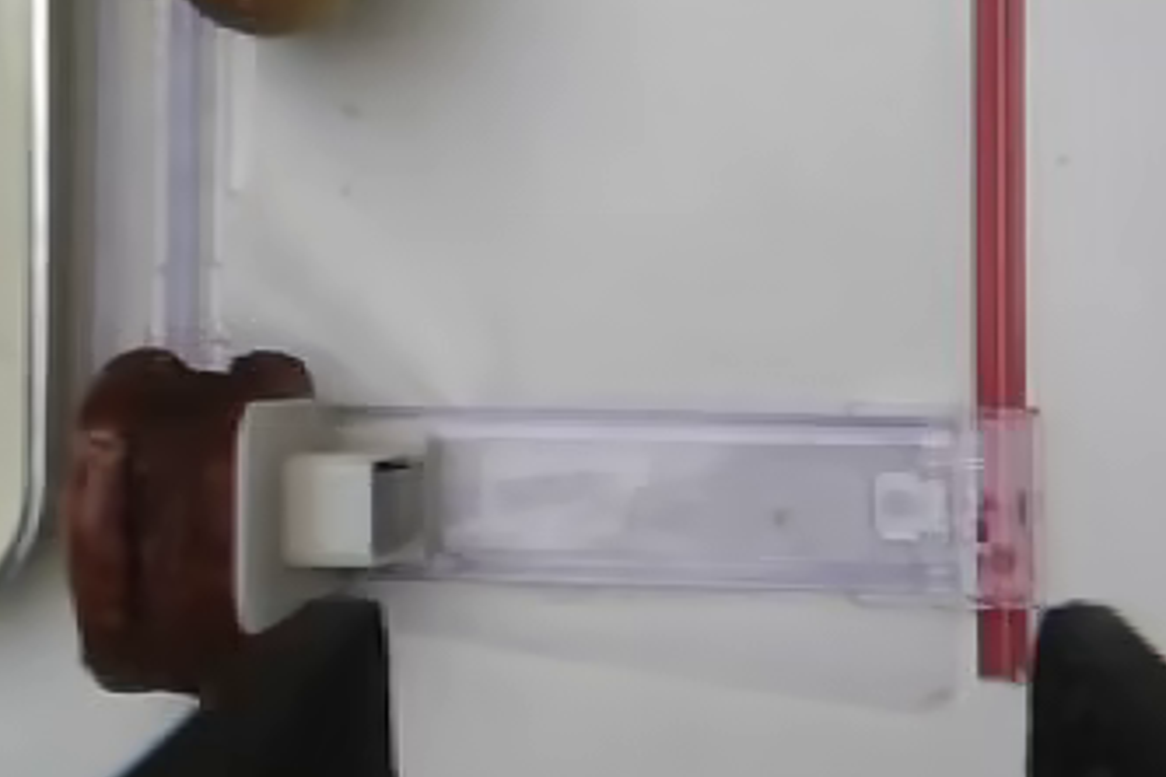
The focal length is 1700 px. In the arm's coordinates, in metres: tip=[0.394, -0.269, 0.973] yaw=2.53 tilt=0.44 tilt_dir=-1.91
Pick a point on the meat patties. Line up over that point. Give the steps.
Meat patties: pixel (145, 516)
Going straight down, the gripper lands at: (841, 477)
Error right in the image ≈ -0.115 m
Error up in the image ≈ -0.004 m
Image right, in the arm's axes = (cos(yaw), sin(yaw)) = (cos(2.53), sin(2.53)) = (-0.819, 0.574)
Image up, in the arm's axes = (-sin(yaw), cos(yaw)) = (-0.574, -0.819)
Move = error right × image right + error up × image up = -0.115 × (-0.819, 0.574) + (-0.004) × (-0.574, -0.819) = (0.096, -0.063) m
Target = tip + move = (0.394, -0.269) + (0.096, -0.063) = (0.490, -0.332) m
Distance to move = √(0.096² + (-0.063)²) = 0.115 m
Lined up to begin with (within 0.02 m)? 0.115 ≥ 0.02, so no
